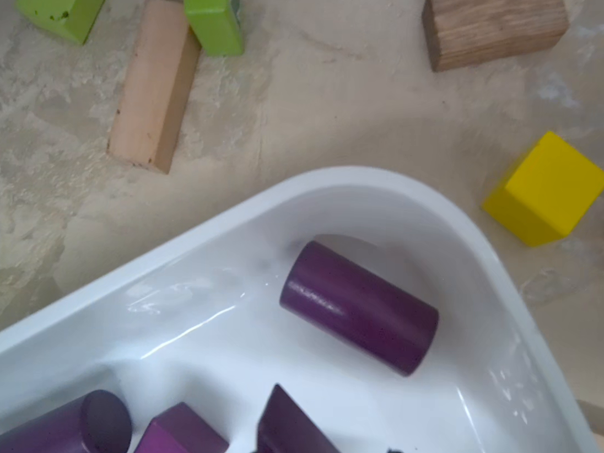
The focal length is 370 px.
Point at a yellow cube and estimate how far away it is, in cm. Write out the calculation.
Position in the image: (548, 192)
Edge pixels: (515, 168), (579, 219)
Size in the image = sqrt((579 - 515)^2 + (219 - 168)^2) = 82 px
True size ≈ 3.1 cm
Distance = focal length * true size / size in the image = 370 * 3.1 / 82 = 14.0 cm
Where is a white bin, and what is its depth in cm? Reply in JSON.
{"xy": [176, 330], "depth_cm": 18.0}
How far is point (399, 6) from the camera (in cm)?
19.1
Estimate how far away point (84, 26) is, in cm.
19.5
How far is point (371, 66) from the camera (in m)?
0.189
